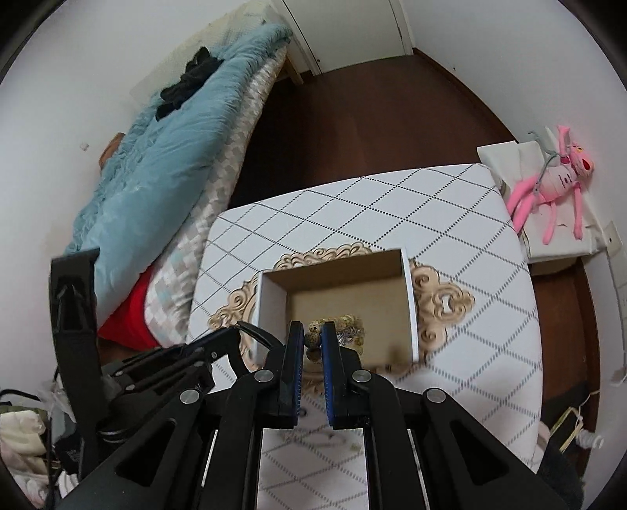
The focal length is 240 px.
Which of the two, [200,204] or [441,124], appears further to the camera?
[441,124]

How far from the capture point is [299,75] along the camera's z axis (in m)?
1.563

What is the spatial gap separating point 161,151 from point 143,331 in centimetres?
43.9

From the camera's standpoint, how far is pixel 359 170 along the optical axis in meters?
0.994

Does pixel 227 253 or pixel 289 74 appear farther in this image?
pixel 289 74

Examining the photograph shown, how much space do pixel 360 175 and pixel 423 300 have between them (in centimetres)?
83.0

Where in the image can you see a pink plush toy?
(549, 192)

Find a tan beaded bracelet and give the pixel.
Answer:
[314, 330]

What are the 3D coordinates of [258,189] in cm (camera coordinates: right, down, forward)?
(-27.7, -39.9, 118.9)

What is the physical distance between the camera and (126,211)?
16.35 inches

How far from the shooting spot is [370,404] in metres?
0.064

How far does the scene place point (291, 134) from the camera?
51.22 inches

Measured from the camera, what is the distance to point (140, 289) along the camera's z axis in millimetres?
432

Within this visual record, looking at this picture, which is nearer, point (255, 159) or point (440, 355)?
point (440, 355)

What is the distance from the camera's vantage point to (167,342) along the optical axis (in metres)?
0.425

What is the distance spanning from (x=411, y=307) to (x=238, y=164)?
0.638m

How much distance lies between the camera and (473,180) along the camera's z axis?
1.011ft

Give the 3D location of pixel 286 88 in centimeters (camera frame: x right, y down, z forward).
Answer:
(-21.7, -156.0, 168.5)

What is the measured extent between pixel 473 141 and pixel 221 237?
3.739 ft
